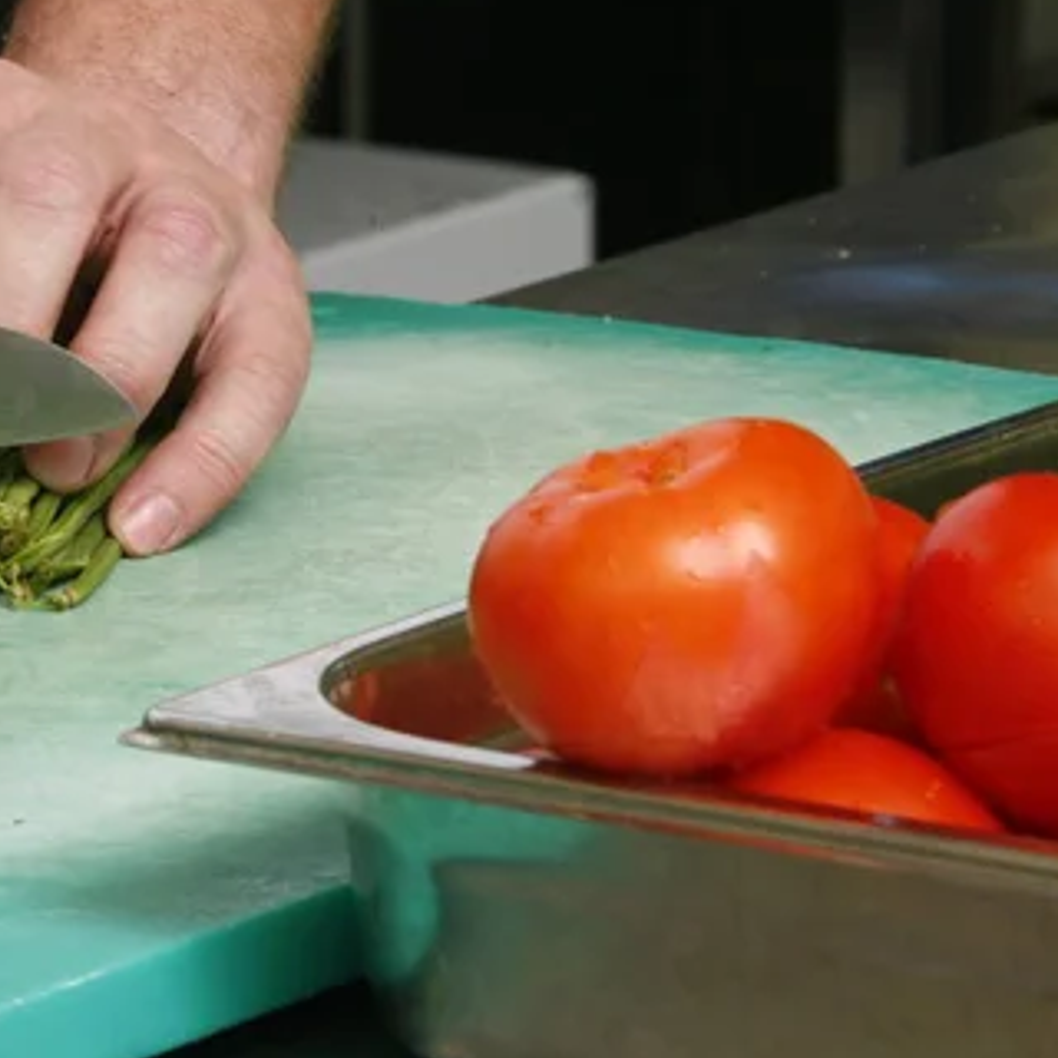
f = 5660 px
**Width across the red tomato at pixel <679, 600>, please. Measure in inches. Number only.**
3.3

